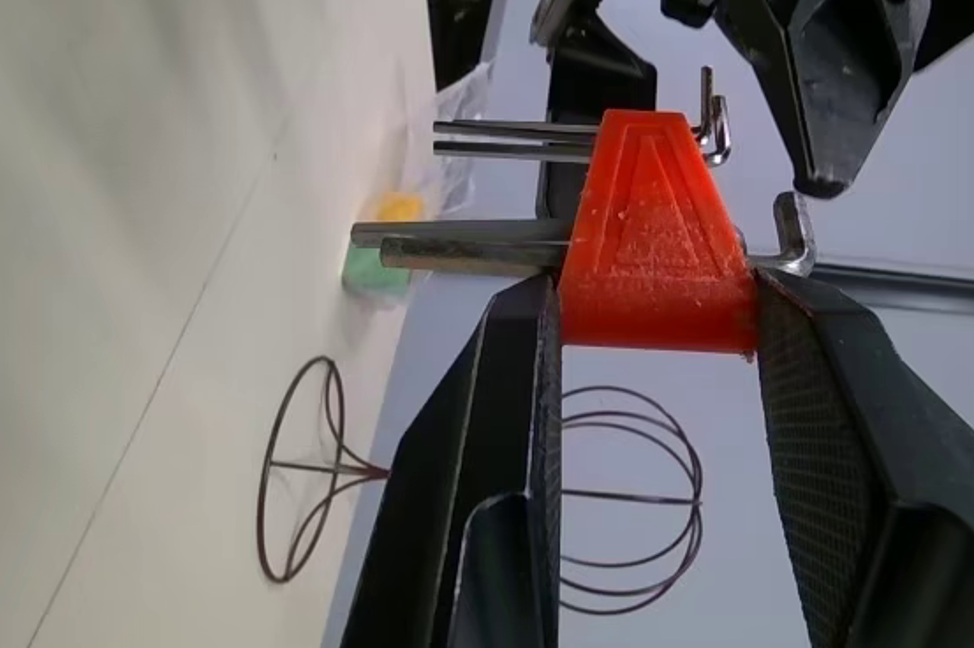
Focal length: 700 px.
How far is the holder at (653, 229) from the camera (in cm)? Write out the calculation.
True span ≈ 2.4 cm
Edge pixels: (574, 226), (738, 234)
Apparent span = sqrt((738 - 574)^2 + (234 - 226)^2) = 164 px
Depth = focal length * true span / apparent span = 700 * 2.4 / 164 = 10.2 cm
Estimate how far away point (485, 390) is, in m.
0.07
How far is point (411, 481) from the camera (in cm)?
6.5
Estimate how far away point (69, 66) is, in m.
0.22
